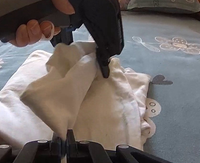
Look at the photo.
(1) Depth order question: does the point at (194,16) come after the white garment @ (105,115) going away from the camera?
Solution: yes
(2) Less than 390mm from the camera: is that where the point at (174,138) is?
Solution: yes
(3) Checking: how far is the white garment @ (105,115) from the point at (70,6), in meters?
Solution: 0.125
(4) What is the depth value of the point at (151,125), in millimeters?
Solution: 238
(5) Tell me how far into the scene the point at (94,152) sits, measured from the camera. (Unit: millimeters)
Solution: 84
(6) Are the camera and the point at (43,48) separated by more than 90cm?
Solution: no
